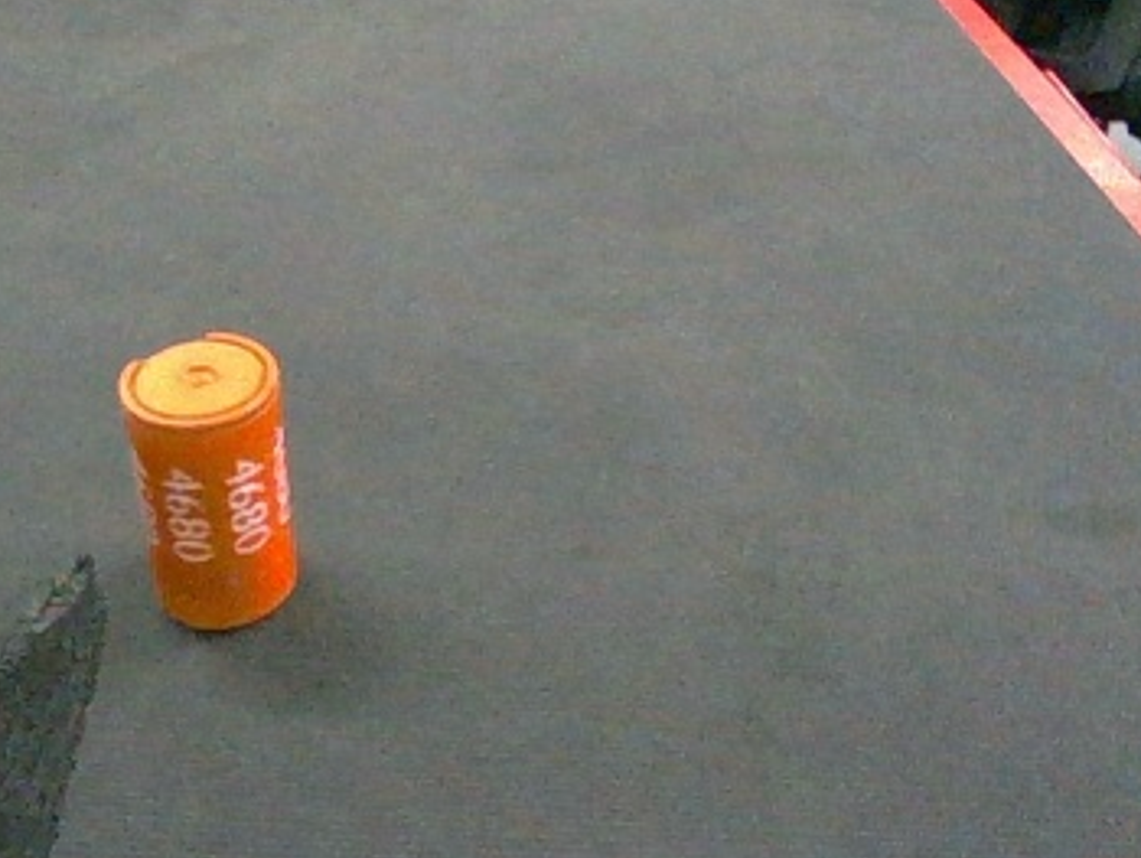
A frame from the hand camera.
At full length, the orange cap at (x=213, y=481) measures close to 9cm.
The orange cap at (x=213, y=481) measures 4cm across.
